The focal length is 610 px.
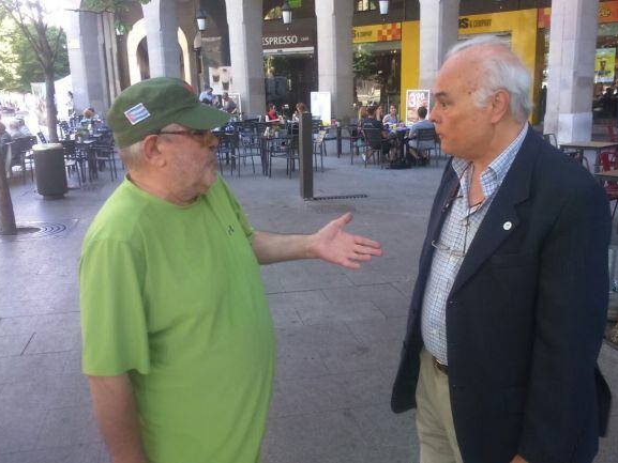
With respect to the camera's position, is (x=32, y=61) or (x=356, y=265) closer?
(x=356, y=265)

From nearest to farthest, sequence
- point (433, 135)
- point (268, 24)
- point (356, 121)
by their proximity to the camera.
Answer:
point (433, 135)
point (356, 121)
point (268, 24)

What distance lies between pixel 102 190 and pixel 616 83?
15142mm

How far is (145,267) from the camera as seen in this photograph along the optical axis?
168cm

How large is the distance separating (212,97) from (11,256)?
14519 millimetres

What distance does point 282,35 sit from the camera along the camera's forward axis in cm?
2808

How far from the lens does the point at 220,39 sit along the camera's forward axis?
29.6m

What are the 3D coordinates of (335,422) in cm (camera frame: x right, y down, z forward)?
(15, 110, 350)

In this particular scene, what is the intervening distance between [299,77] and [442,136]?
28082 mm

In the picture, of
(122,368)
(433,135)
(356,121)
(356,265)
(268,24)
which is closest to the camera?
(122,368)

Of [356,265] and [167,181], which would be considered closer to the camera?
[167,181]

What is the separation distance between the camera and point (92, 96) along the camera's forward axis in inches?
911

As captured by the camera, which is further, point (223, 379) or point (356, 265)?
point (356, 265)

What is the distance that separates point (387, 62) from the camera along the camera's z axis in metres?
25.9

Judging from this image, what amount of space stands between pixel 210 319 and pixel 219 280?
12cm

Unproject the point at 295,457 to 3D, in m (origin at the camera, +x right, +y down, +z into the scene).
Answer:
(-0.07, 1.18, 3.21)

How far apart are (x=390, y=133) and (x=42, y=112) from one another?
19683mm

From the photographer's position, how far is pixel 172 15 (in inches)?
849

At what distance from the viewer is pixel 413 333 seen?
2230mm

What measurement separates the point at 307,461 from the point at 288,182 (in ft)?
31.1

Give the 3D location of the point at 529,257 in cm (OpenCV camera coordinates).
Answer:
(63, 7, 171)

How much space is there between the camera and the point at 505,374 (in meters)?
1.84

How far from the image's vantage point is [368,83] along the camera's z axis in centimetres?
2723
